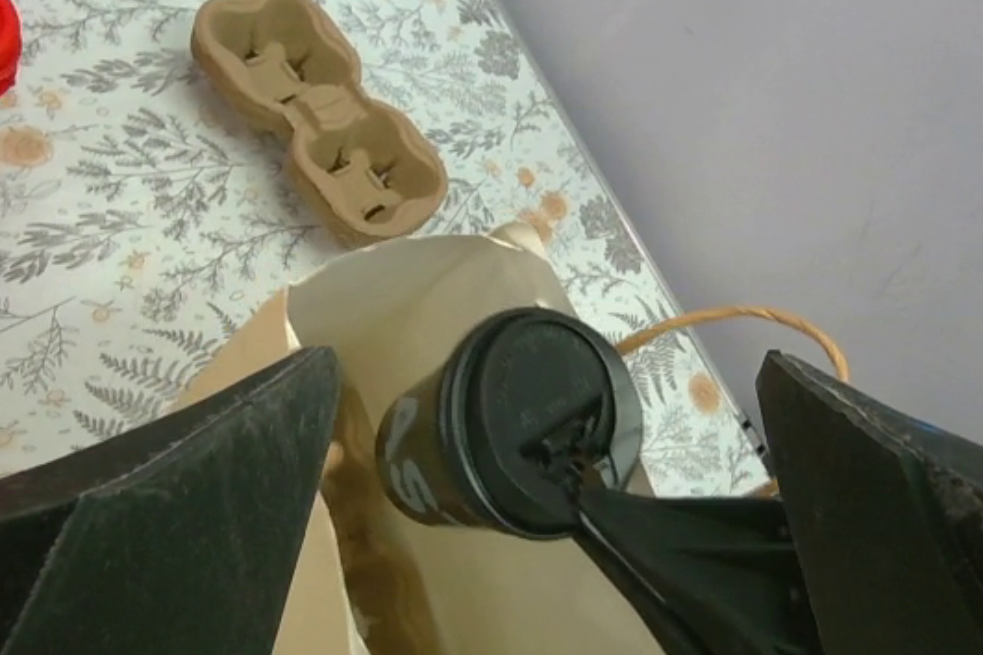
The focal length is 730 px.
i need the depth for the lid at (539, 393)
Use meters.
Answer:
0.267 metres.
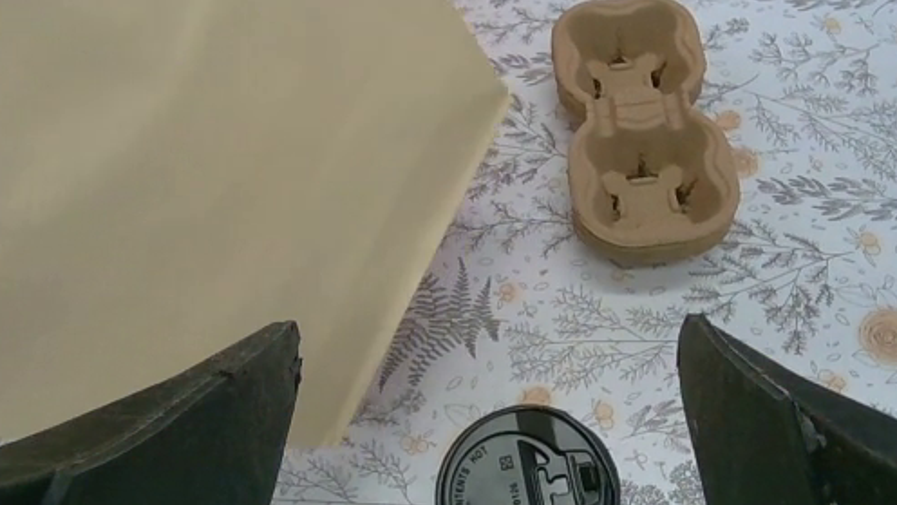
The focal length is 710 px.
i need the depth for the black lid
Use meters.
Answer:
0.343 metres.
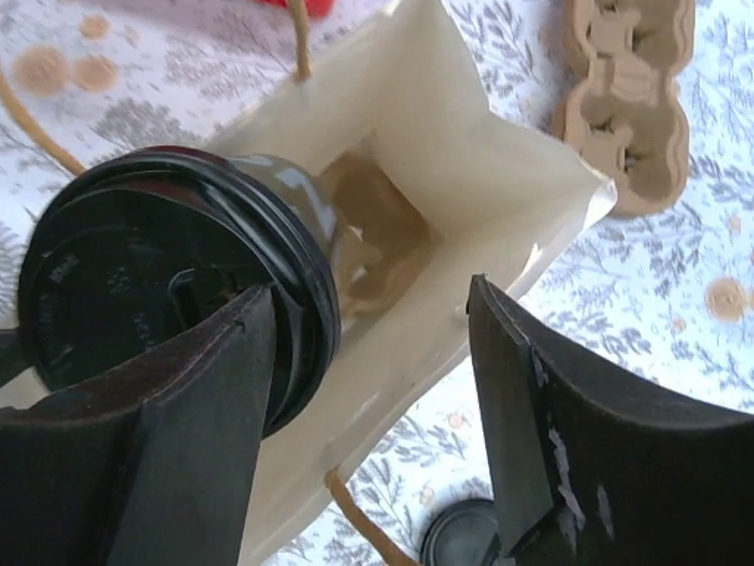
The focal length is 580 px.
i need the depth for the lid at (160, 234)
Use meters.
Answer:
0.148 metres.
